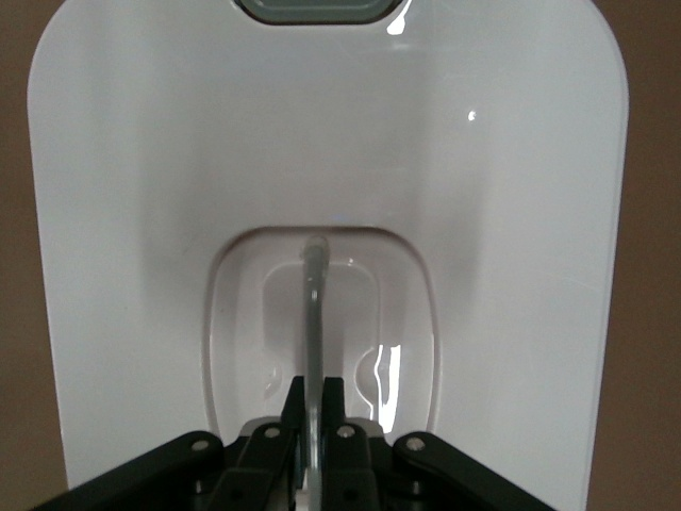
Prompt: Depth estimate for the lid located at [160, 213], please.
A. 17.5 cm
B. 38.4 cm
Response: A. 17.5 cm

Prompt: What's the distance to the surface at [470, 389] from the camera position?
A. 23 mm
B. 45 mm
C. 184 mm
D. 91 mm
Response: C. 184 mm

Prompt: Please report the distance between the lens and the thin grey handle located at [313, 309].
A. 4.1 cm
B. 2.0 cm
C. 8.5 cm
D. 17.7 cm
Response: D. 17.7 cm

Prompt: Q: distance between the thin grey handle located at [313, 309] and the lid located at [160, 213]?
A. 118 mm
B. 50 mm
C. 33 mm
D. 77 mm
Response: D. 77 mm

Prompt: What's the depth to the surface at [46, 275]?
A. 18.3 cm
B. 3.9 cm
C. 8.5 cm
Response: A. 18.3 cm

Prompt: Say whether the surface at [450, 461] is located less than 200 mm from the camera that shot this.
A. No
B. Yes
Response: B. Yes

